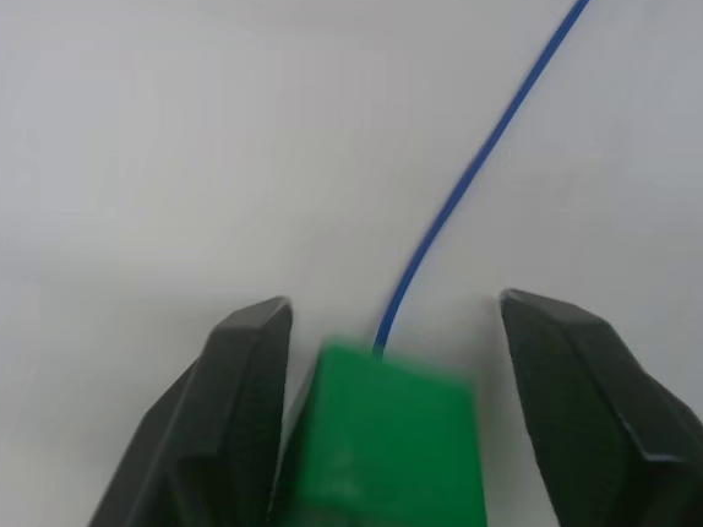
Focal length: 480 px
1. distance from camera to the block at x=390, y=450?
~7.3cm.
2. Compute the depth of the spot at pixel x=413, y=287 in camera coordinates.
~10.9cm.
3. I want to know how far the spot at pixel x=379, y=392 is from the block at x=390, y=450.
~1.0cm.
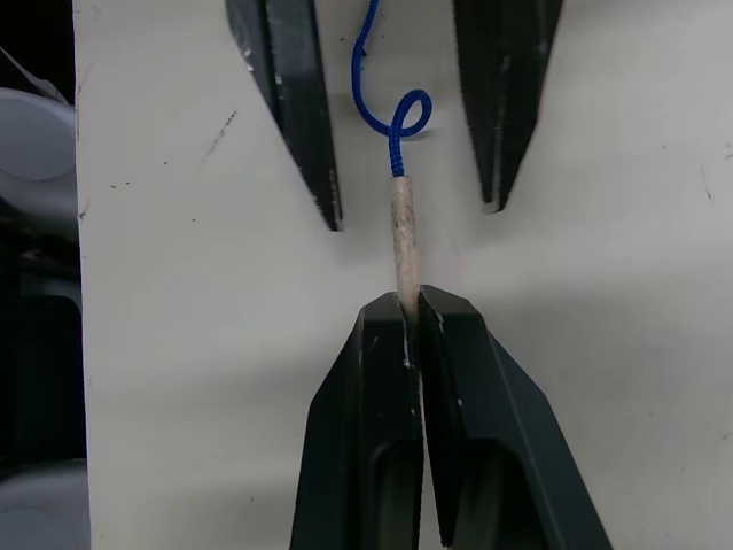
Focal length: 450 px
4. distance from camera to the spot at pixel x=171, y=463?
~10.7cm.
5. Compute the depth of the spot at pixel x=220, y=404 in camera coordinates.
~11.0cm.
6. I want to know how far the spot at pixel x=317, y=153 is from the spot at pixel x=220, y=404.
~6.5cm.
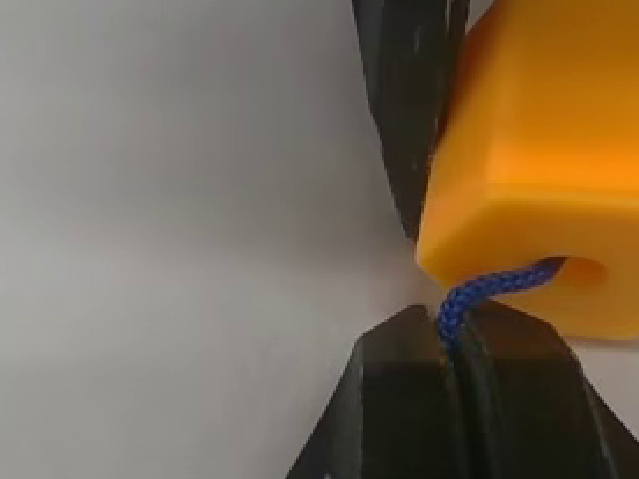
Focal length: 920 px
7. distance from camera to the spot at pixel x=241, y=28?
~13.1cm.
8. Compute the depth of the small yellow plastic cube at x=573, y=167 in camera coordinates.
~8.4cm.
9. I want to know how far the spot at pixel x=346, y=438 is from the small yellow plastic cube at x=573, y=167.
~3.4cm.
